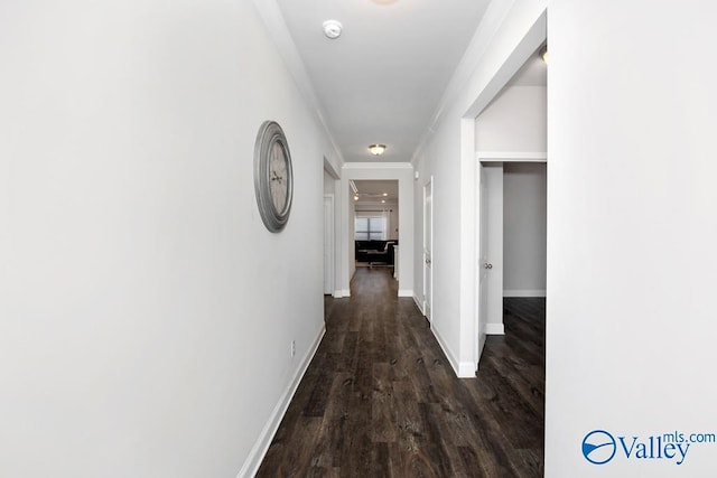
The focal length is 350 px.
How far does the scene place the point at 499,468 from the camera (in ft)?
6.13

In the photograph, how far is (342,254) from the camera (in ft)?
21.8

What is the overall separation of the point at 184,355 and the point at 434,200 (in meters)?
3.56

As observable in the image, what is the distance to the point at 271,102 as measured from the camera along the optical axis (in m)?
2.15

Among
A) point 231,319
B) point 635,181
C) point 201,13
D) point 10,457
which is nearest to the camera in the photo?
point 10,457

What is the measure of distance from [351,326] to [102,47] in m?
4.13

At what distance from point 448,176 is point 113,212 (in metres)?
3.07

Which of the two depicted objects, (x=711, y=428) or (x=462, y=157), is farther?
(x=462, y=157)

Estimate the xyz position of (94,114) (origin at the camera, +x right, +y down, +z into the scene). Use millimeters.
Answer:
(-599, -282, 798)

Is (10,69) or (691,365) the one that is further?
(691,365)

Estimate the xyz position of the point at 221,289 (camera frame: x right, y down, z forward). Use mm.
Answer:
(-578, 212, 1480)

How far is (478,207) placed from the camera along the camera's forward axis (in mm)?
3020

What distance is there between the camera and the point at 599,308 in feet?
3.75

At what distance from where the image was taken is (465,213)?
2973 millimetres

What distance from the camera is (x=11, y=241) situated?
624 millimetres

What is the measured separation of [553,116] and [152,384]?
66.8 inches

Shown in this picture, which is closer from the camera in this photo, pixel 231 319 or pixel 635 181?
pixel 635 181

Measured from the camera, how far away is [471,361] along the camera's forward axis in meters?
3.04

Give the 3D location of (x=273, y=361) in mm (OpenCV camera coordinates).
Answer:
(-530, 765, 2203)

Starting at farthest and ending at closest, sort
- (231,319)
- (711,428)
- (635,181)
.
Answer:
(231,319), (635,181), (711,428)

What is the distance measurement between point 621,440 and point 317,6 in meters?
2.37

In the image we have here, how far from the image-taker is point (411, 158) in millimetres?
6223

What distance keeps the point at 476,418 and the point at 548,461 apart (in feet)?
3.15
